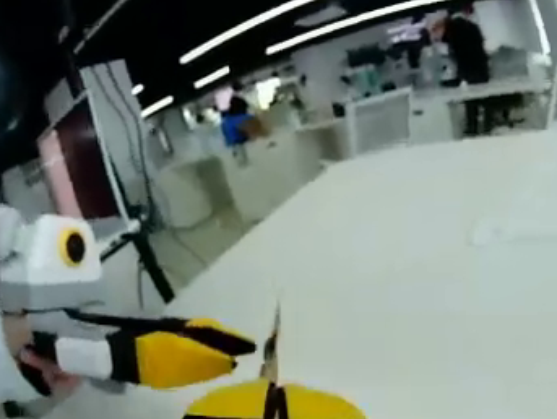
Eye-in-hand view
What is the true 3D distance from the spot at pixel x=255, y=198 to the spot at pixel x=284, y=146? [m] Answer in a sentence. It comes to 0.59 meters.
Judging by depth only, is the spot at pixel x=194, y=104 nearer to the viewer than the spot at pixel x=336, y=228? no
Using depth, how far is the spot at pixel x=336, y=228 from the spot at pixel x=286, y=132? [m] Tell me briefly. Roughly 2.01 meters in a straight line.
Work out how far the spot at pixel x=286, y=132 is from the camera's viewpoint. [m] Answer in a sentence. That's 2.52 meters.
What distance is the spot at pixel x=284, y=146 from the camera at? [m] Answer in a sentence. It's roughly 2.56 meters from the lens.
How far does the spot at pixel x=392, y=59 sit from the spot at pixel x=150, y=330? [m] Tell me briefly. Roughly 4.69 meters.
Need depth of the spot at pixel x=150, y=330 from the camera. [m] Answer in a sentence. Its depth is about 0.22 meters.
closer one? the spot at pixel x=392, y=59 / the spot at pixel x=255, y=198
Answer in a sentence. The closer one is the spot at pixel x=255, y=198.
